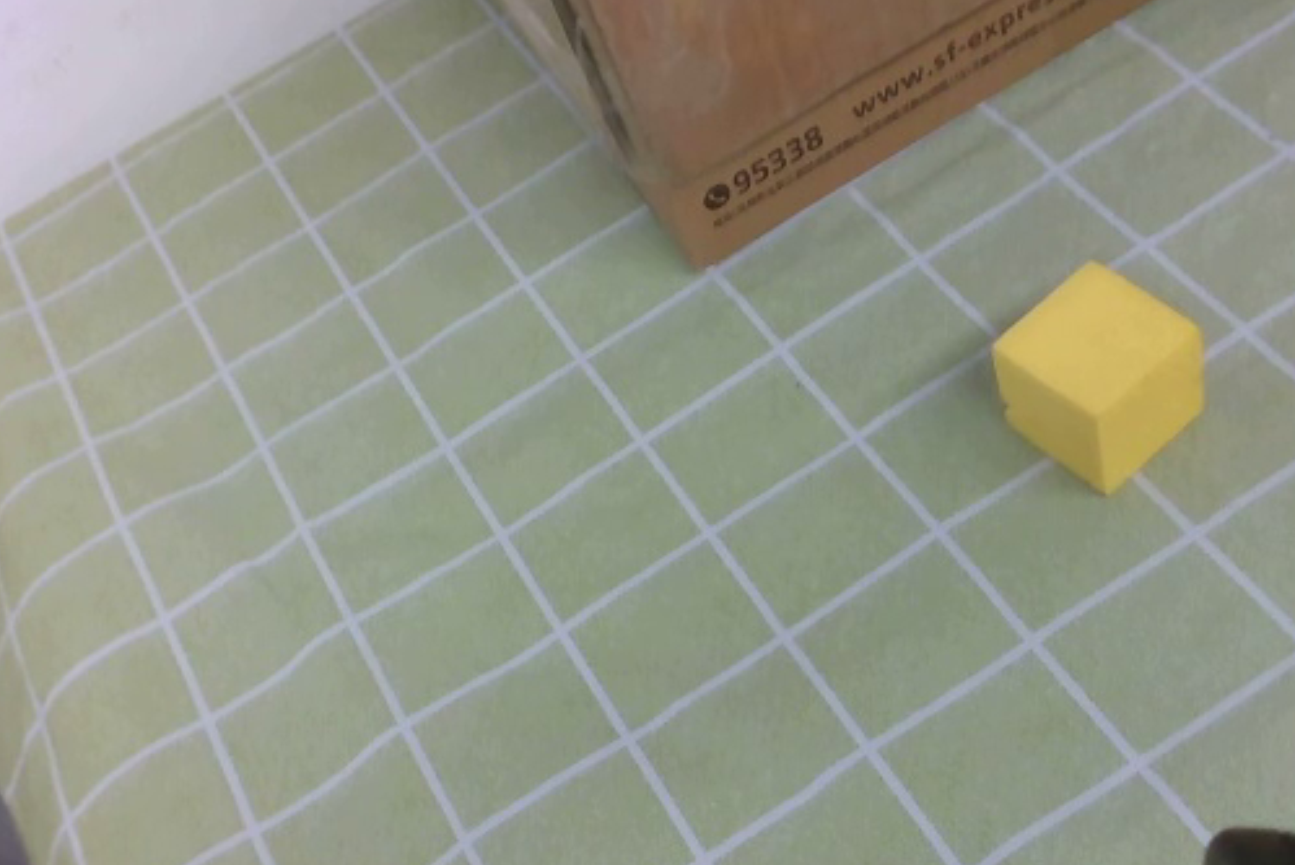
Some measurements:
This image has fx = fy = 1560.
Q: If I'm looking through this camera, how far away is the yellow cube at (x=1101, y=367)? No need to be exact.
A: The yellow cube at (x=1101, y=367) lies at roughly 0.38 m from the camera.
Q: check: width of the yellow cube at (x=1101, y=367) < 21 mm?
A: No.
